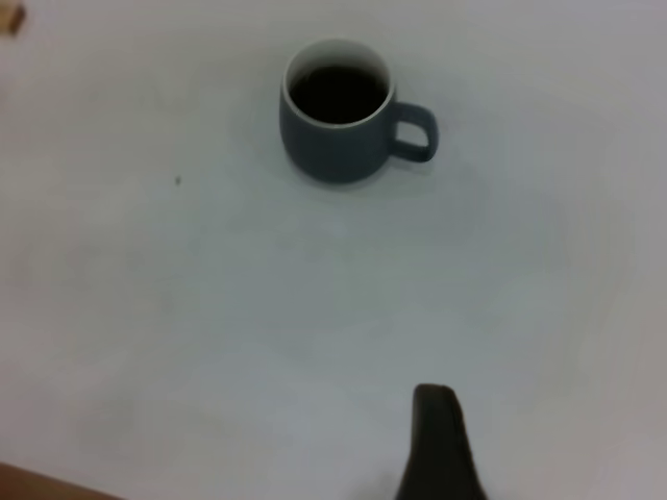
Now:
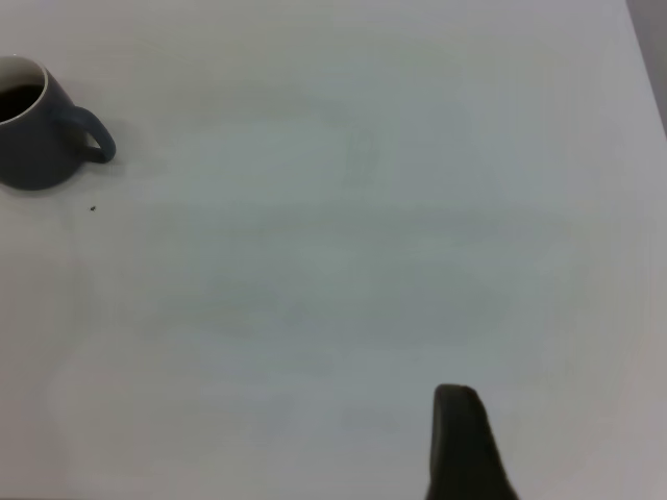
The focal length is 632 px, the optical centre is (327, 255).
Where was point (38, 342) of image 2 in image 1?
[102, 324]
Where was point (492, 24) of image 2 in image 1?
[658, 51]
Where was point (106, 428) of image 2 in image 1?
[154, 433]
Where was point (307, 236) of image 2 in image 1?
[395, 268]
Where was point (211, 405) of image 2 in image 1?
[261, 434]
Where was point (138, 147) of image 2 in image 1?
[236, 125]
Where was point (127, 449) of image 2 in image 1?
[171, 460]
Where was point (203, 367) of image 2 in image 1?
[261, 390]
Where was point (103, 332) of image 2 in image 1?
[168, 329]
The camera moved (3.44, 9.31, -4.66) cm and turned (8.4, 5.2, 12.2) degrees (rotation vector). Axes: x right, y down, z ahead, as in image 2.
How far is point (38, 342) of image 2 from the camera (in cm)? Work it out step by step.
Match in image 1: (102, 324)
Lens distortion: small
Without the rotation = (102, 324) rotated by (-8.4, -5.2, -12.2) degrees = (58, 480)
Parallax in y = 480 - 342 = 138 px
Pixels from centre = 480 - 255 = 225 px
Depth = (focal length · move down - pixels from centre · move ahead) / parallax = (632 · 9.31 - 225 · (-4.66)) / 138 = (5883.92 - (-1048.5)) / 138 = 6932.42 / 138 = 50.2 cm
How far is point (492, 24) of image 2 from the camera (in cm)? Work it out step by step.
Match in image 1: (658, 51)
Lens distortion: small
Without the rotation = (658, 51) rotated by (-8.4, -5.2, -12.2) degrees = (540, 101)
Parallax in y = 101 - 24 = 77 px
Pixels from centre = 101 - 255 = -154 px
Depth = (focal length · move down - pixels from centre · move ahead) / parallax = (632 · 9.31 - (-154) · (-4.66)) / 77 = (5883.92 - 717.64) / 77 = 5166.28 / 77 = 67.1 cm
